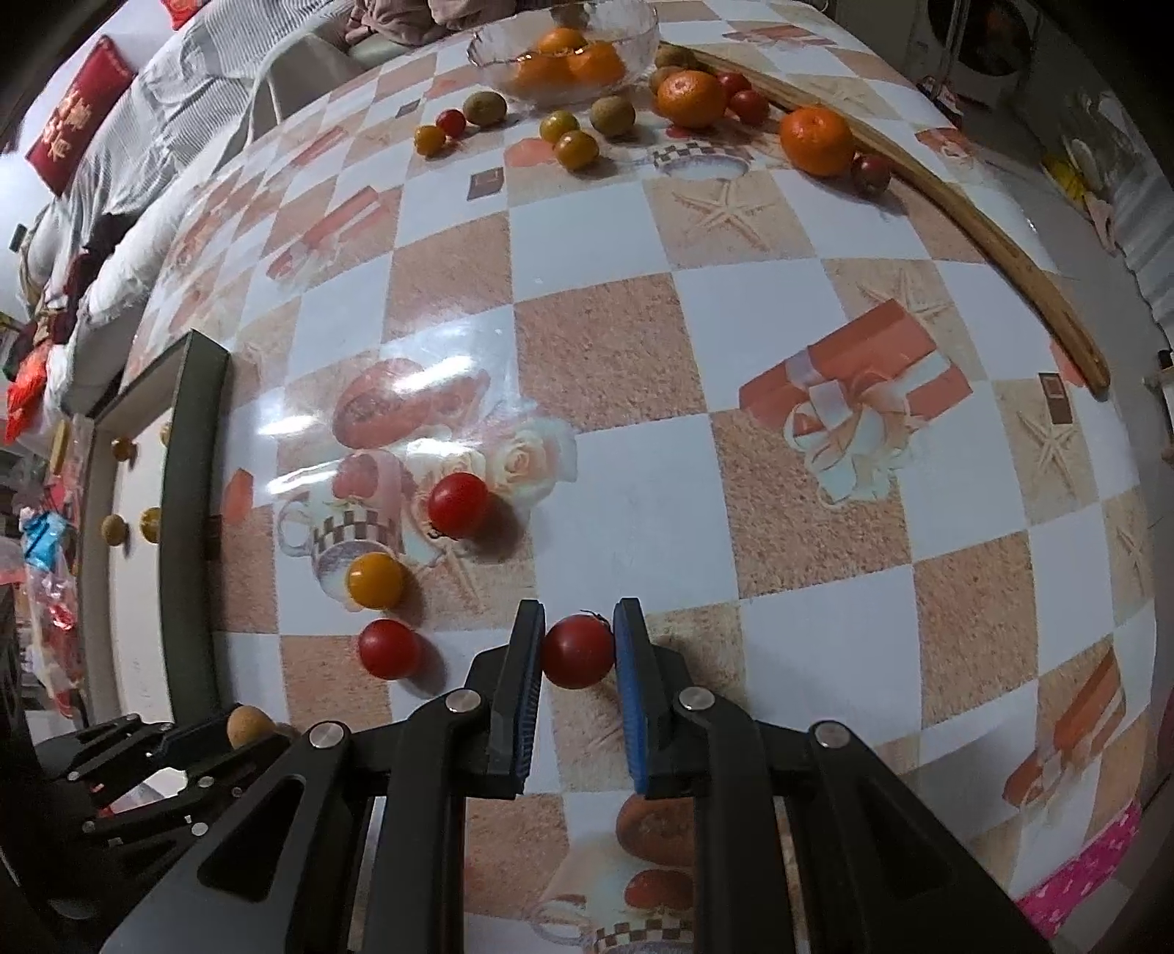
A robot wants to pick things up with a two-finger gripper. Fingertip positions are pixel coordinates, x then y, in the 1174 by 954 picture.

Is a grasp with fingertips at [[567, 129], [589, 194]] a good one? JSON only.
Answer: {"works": false, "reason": "blocked"}

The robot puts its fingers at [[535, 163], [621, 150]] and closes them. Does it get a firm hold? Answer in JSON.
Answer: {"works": true}

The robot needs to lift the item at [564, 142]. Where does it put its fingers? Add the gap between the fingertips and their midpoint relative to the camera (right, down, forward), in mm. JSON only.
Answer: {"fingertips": [[514, 170], [644, 150]], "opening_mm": 68, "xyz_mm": [1, -174, 181]}

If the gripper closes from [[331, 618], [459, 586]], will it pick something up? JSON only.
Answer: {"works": true}

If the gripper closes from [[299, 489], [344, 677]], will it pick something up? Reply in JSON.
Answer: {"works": false, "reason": "misses"}

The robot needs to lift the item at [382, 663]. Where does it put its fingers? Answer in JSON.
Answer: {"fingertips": [[351, 626], [440, 603]]}

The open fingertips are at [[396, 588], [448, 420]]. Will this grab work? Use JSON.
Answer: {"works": false, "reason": "slips"}

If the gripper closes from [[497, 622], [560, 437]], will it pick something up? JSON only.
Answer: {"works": false, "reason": "misses"}

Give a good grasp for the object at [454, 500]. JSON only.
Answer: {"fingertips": [[448, 568], [491, 452]]}

